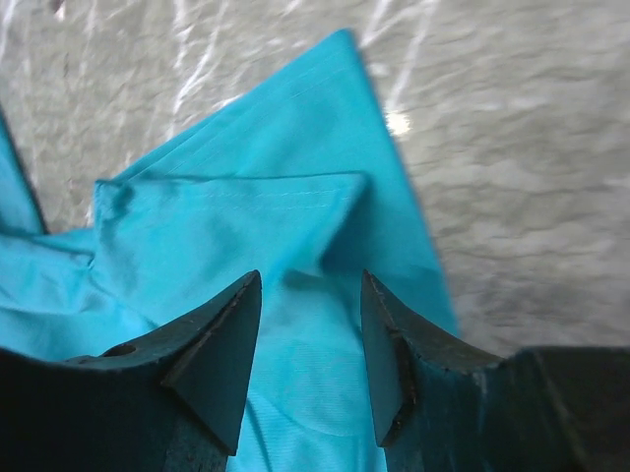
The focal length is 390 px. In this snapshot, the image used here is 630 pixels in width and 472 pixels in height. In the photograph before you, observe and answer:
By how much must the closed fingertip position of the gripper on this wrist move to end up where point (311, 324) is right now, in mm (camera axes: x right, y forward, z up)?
(0, 27, -22)

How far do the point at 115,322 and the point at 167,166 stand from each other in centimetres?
10.1

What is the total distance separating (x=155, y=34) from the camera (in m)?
0.20

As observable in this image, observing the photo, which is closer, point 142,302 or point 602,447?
point 602,447

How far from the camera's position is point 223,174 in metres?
0.20

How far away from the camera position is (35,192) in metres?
0.27

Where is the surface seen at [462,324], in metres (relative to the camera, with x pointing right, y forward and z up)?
(0.060, 0.166, -0.039)

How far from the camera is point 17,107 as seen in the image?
260mm

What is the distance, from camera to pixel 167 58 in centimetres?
20.4

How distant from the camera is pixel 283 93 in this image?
0.18 metres

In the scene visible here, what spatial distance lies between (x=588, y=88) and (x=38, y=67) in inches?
11.87

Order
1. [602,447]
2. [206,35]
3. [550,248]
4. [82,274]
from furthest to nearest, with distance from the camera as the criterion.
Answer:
[82,274] > [206,35] > [550,248] > [602,447]

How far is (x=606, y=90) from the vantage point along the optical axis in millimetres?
133

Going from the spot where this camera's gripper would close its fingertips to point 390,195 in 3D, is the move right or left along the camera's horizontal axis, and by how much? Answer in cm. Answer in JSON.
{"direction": "right", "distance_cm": 3.4}

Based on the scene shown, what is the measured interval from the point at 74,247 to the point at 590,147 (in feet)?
0.86

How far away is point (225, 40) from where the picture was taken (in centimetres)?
18.8

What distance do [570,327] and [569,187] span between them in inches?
2.15

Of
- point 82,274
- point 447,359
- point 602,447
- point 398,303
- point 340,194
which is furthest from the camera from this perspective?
point 82,274

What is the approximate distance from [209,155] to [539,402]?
0.19 meters

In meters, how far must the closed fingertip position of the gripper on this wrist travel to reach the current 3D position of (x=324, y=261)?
0.03

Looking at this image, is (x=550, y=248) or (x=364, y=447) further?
(x=364, y=447)

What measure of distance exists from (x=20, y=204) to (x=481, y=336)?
300mm

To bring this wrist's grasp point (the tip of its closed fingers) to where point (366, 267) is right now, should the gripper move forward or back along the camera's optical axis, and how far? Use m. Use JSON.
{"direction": "forward", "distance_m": 0.025}

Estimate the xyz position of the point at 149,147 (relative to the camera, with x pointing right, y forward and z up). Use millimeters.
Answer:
(-99, 219, 49)

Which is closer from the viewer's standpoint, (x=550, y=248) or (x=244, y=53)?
(x=550, y=248)

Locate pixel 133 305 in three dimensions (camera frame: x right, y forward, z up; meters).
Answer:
(-0.101, 0.205, -0.038)

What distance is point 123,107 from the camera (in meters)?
0.22
